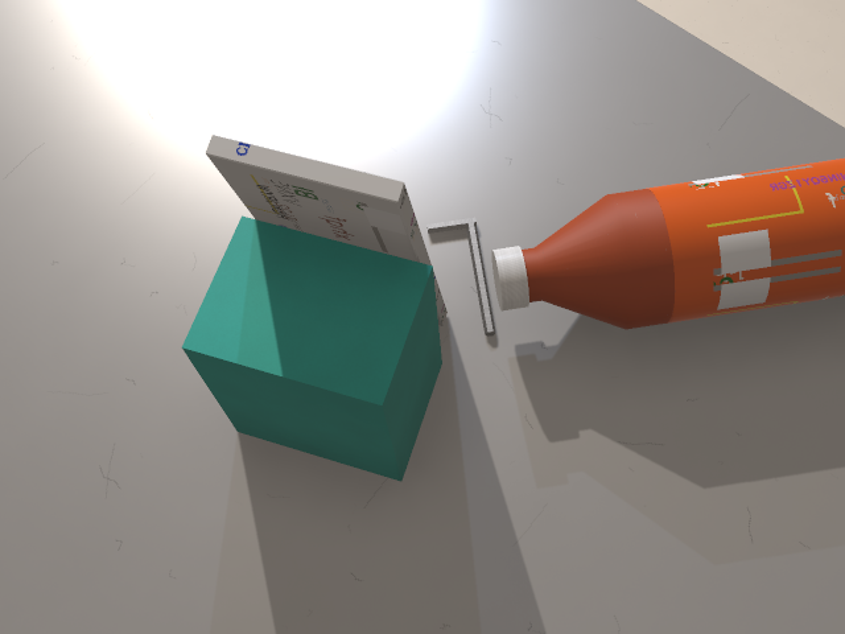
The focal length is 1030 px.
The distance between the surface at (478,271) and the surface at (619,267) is 89 millimeters.
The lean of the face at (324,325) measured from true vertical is 90°.
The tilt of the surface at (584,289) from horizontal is 60°.
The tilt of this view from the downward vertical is 26°.
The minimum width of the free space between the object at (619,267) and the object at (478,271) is 14 millimeters.
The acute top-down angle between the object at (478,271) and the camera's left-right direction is 82°.
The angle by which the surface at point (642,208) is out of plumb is 72°.
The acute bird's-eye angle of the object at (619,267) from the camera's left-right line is 8°.
